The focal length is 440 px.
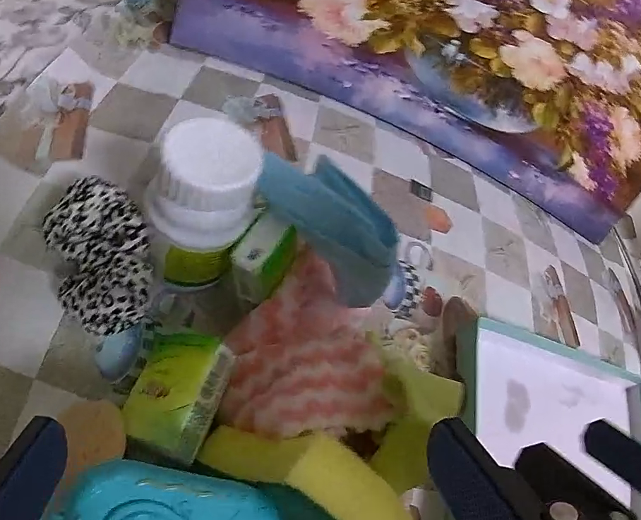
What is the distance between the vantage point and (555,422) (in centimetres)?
33.0

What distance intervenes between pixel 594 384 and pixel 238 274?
1.269 ft

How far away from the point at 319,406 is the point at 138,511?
0.331ft

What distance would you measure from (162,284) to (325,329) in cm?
10.8

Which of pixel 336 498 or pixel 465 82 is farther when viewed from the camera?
pixel 465 82

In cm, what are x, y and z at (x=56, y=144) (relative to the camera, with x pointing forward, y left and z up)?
(28.1, 19.9, 9.5)

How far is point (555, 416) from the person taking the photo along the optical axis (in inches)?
13.10

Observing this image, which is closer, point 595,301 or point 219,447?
point 219,447

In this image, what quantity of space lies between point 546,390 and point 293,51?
1.317 ft

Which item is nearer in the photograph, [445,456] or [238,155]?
[445,456]

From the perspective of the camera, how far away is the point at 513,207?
1.536 feet

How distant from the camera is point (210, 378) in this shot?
20.3 cm

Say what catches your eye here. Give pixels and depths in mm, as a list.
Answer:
- blue cloth (332, 223): 219 mm
- pink-white cloth (303, 371): 216 mm
- white tray (554, 413): 335 mm
- lime cloth (423, 406): 174 mm
- leopard scrunchie (99, 251): 226 mm
- yellow-green sponge (339, 491): 140 mm

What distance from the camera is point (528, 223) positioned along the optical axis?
0.465 metres

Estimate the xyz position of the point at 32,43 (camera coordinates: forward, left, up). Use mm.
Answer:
(339, 286, 240)

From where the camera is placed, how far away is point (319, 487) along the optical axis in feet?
0.451

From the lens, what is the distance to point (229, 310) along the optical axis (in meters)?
0.273

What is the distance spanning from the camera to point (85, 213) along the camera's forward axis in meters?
0.227
